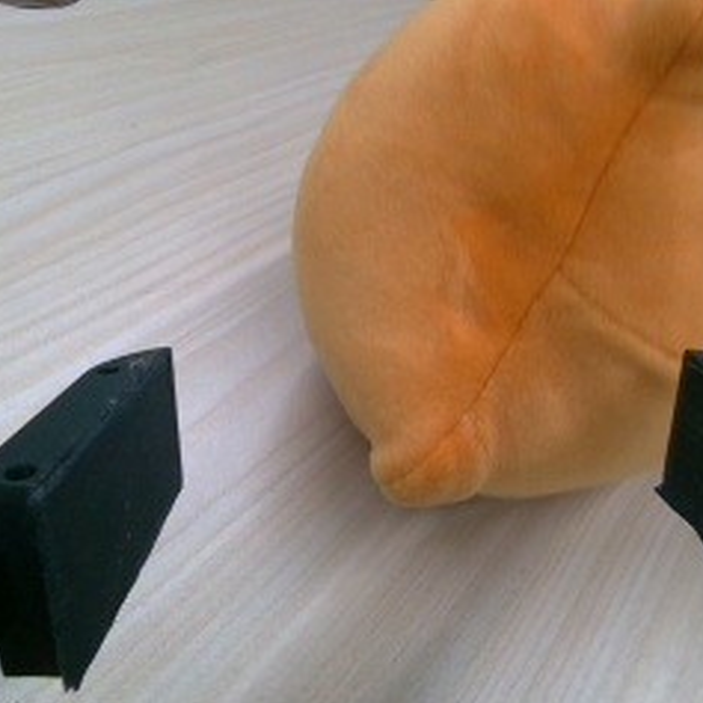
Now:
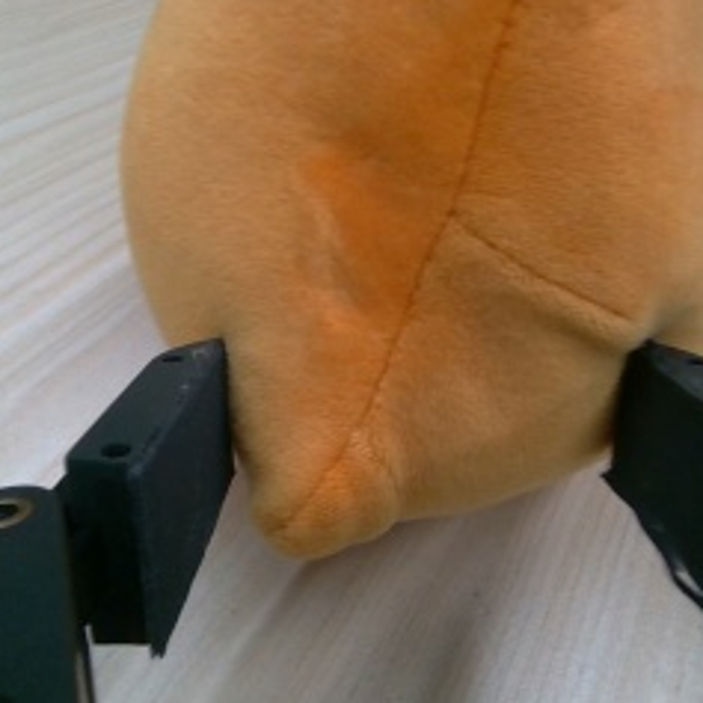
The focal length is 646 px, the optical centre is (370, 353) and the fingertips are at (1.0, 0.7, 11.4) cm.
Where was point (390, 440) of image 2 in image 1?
[489, 424]
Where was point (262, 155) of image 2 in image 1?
[424, 209]
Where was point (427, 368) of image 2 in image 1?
[524, 376]
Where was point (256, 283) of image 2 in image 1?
[404, 299]
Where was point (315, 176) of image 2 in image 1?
[462, 229]
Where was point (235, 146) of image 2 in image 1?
[405, 200]
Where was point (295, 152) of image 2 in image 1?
[450, 211]
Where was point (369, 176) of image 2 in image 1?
[502, 235]
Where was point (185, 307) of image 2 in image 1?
[340, 309]
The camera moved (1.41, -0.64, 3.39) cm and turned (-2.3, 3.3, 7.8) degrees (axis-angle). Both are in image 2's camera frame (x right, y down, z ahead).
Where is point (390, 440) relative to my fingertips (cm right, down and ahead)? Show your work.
In image 1: (489, 424)
Lens distortion: small
Corrected for the turn = (489, 424) rotated by (2.3, -3.3, -7.8) degrees = (457, 383)
Disparity in x = 457 - 390 = 67 px
Pixels from centre = 457 - 370 = 87 px
Depth = (focal length * move right - pixels from centre * move ahead) / disparity = (646 * 1.41 - 87 * 3.39) / 67 = (910.86 - 294.93) / 67 = 615.93 / 67 = 9.2 cm
Right of the camera = (x - centre x) * depth / focal length = (390 - 370) * 9.2 / 646 = 0.3 cm
Down from the camera = (y - centre y) * depth / focal length = (440 - 353) * 9.2 / 646 = 1.2 cm
From the fingertips = (right, down, depth) - fingertips = (0.3, 1.2, 9.2) - (1.0, 0.7, 11.4) = (-0.7, 0.5, -2.2) cm
Would closing now pinch that exact spot? yes
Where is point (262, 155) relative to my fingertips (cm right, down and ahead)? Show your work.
In image 1: (424, 209)
Lens distortion: small
Corrected for the turn = (424, 209) rotated by (2.3, -3.3, -7.8) degrees = (365, 178)
Disparity in x = 365 - 262 = 103 px
Pixels from centre = 365 - 370 = -5 px
Depth = (focal length * move right - pixels from centre * move ahead) / disparity = (646 * 1.41 - (-5) * 3.39) / 103 = (910.86 - (-16.95)) / 103 = 927.81 / 103 = 9.0 cm
Right of the camera = (x - centre x) * depth / focal length = (262 - 370) * 9.0 / 646 = -1.5 cm
Down from the camera = (y - centre y) * depth / focal length = (155 - 353) * 9.0 / 646 = -2.8 cm
From the fingertips = (right, down, depth) - fingertips = (-1.5, -2.8, 9.0) - (1.0, 0.7, 11.4) = (-2.5, -3.5, -2.4) cm
Would closing now pinch that exact spot? no
